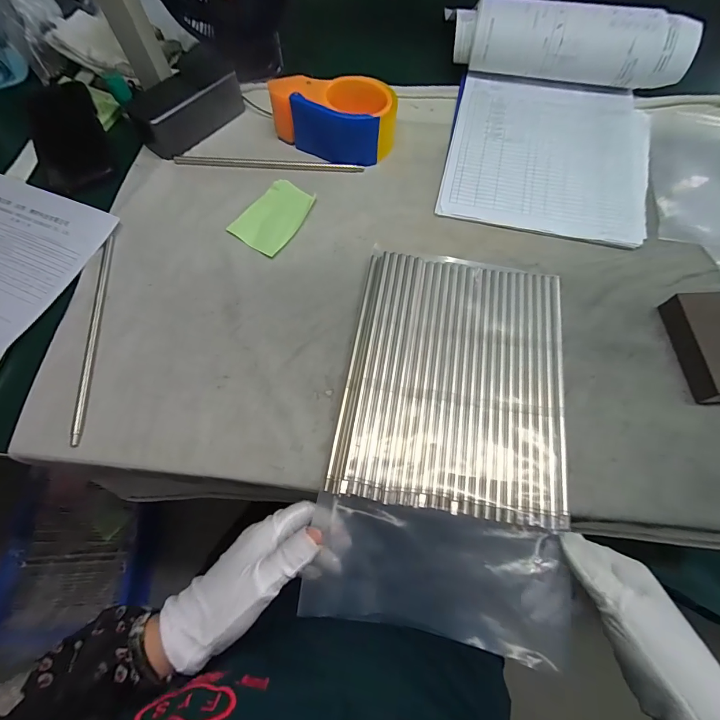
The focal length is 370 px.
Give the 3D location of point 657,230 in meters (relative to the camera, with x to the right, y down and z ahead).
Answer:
(0.317, -0.137, 0.398)

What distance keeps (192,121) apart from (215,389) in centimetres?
35.2

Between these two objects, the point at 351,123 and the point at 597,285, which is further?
the point at 351,123

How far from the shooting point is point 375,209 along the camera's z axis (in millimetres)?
415

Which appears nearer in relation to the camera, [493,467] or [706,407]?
[493,467]

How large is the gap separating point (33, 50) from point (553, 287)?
747 millimetres

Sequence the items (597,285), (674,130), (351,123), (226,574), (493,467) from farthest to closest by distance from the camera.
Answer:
(674,130) > (351,123) > (597,285) > (493,467) > (226,574)

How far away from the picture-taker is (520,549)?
11.07 inches

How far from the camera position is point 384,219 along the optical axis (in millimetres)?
408

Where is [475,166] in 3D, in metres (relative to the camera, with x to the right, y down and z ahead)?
(0.134, -0.225, 0.436)

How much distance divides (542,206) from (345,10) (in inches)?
21.13

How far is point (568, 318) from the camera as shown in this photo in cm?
34.9

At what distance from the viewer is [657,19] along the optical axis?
44.0 cm

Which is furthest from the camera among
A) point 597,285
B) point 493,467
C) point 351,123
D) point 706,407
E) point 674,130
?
point 674,130

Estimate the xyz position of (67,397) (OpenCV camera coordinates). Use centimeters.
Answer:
(-25.8, 3.3, 33.1)

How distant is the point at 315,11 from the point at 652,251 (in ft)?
2.145

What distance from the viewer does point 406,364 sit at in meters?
0.321

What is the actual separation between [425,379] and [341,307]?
111mm

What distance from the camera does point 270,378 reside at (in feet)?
1.107

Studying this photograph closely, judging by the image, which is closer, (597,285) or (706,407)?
(706,407)

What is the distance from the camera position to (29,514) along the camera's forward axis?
3.125 feet

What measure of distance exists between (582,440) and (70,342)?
46.3 centimetres

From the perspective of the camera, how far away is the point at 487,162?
439 mm
